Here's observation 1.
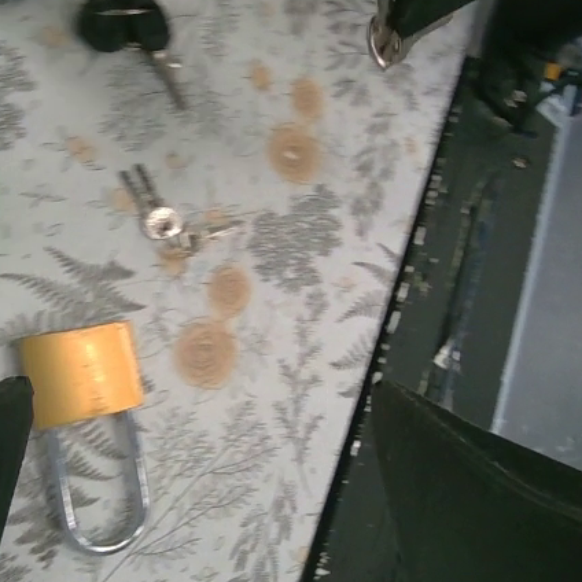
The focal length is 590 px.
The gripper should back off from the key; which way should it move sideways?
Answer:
right
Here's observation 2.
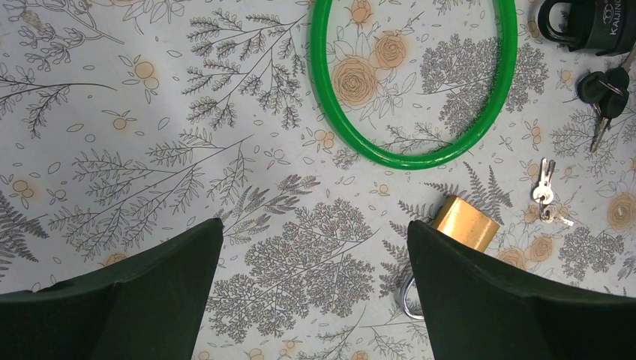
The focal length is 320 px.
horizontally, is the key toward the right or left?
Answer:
right
